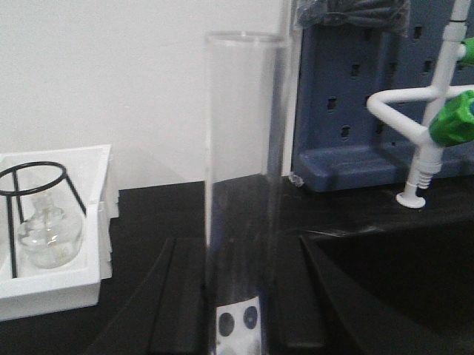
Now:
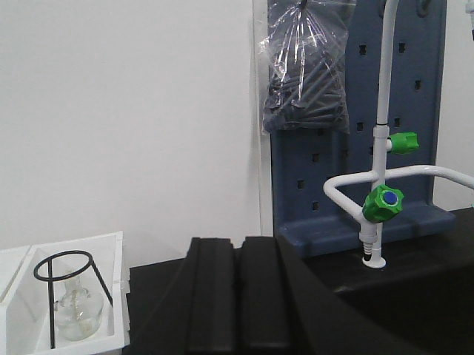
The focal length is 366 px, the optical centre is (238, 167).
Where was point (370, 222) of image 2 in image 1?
[437, 145]
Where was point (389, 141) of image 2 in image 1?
[463, 47]
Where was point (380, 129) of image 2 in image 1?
[454, 29]
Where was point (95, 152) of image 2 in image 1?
[76, 42]
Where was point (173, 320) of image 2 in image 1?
on the gripper
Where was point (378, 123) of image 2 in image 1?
[452, 19]
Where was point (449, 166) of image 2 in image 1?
out of view
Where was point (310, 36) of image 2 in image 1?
out of view
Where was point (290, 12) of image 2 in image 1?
out of view
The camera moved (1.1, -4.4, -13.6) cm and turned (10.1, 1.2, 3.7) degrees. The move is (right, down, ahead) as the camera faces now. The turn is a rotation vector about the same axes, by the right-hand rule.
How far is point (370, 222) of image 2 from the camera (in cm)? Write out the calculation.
Same point in image 1: (437, 145)
Lens distortion: small
Corrected for the turn = (437, 145) rotated by (-10.1, -1.2, -3.7) degrees = (428, 197)
Parallax in x = 428 − 370 = 58 px
Pixels from centre = 428 − 238 = 190 px
Depth = (focal length × move right − pixels from centre × move ahead) / parallax = (366 × 1.1 − 190 × (-13.6)) / 58 = (402.6 − (-2584)) / 58 = 2986.6 / 58 = 51.5 cm
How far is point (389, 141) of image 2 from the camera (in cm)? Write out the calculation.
Same point in image 1: (463, 47)
Lens distortion: small
Corrected for the turn = (463, 47) rotated by (-10.1, -1.2, -3.7) degrees = (437, 103)
Parallax in x = 437 − 389 = 48 px
Pixels from centre = 437 − 238 = 199 px
Depth = (focal length × move right − pixels from centre × move ahead) / parallax = (366 × 1.1 − 199 × (-13.6)) / 48 = (402.6 − (-2706.4)) / 48 = 3109 / 48 = 64.8 cm
